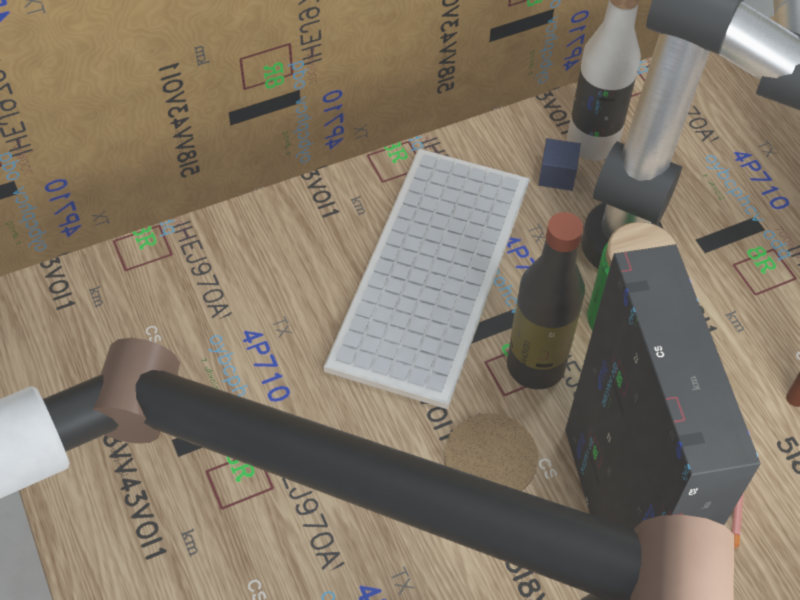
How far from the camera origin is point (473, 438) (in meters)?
1.18

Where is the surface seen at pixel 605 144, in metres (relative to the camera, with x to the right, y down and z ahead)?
(0.229, -0.174, 1.362)

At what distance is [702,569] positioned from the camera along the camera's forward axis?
71.0 centimetres

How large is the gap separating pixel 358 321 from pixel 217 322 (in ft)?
0.48

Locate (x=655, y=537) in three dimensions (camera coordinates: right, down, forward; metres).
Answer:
(0.153, 0.142, 0.730)

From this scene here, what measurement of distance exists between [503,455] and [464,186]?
32.4 centimetres

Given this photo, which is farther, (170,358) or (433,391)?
(433,391)

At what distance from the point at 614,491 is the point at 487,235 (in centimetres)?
35.8

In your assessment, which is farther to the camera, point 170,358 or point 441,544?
point 441,544

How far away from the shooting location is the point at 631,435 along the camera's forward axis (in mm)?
971

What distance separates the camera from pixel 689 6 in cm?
106.1

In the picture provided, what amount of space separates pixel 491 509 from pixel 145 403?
1.049 feet

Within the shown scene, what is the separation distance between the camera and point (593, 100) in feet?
4.29

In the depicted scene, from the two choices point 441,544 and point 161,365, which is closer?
point 161,365

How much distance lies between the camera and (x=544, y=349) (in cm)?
115.3

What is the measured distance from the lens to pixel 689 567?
711mm

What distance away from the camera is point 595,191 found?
47.89 inches
